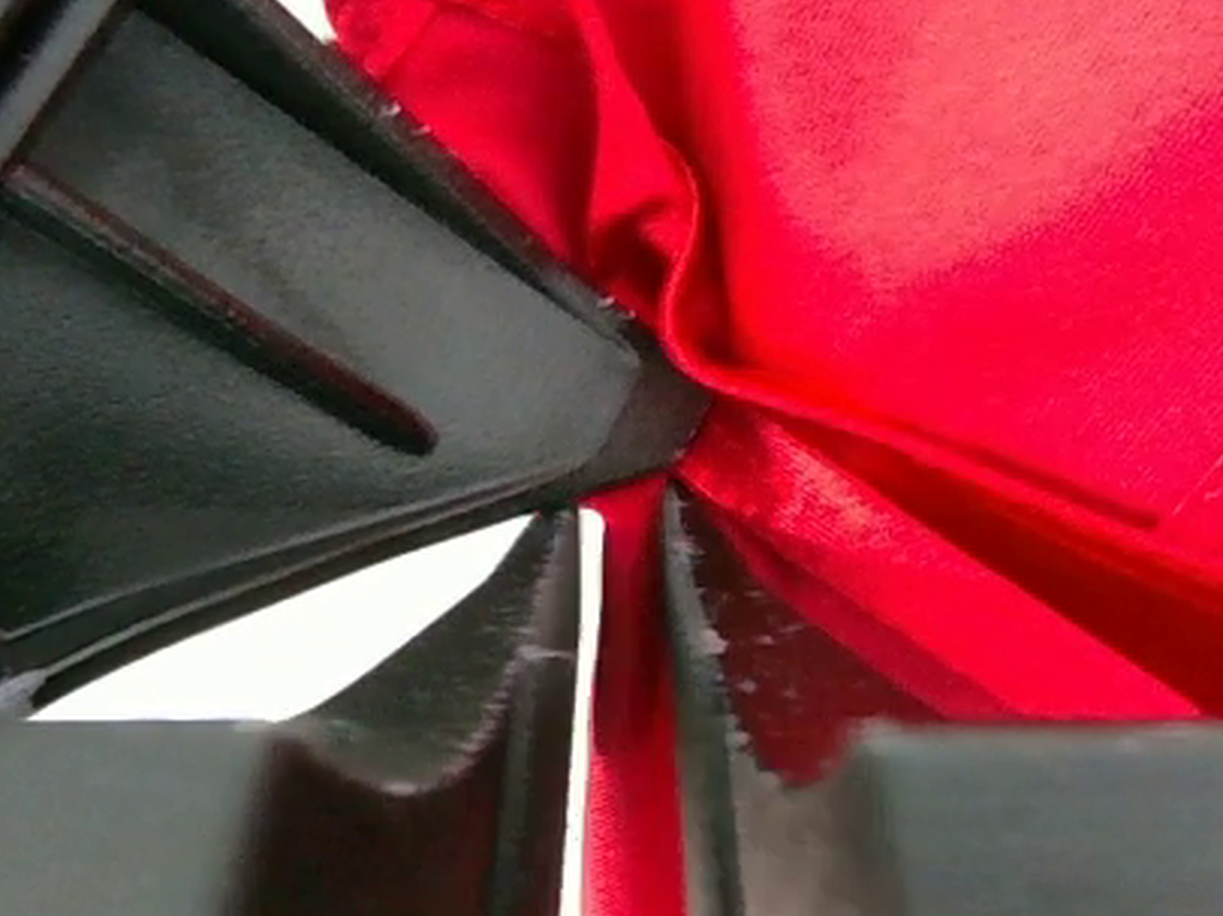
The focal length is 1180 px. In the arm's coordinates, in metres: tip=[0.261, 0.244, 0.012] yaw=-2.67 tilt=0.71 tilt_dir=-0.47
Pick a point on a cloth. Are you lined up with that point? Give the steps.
Cloth: pixel (1049, 55)
Spot straight below the gripper: (617, 525)
Offset right in the image ≈ 0.045 m
Offset up in the image ≈ 0.058 m
Image right, in the arm's axes = (cos(yaw), sin(yaw)) = (cos(-2.67), sin(-2.67)) = (-0.891, -0.454)
Image up, in the arm's axes = (-sin(yaw), cos(yaw)) = (0.454, -0.891)
Move = offset right × image right + offset up × image up = 0.045 × (-0.891, -0.454) + 0.058 × (0.454, -0.891) = (-0.014, -0.072) m
Goal = tip + move = (0.261, 0.244) + (-0.014, -0.072) = (0.247, 0.172) m
Length of the move = √((-0.014)² + (-0.072)²) = 0.073 m
Lined up (within 0.02 m)? 0.073 ≥ 0.02, so no
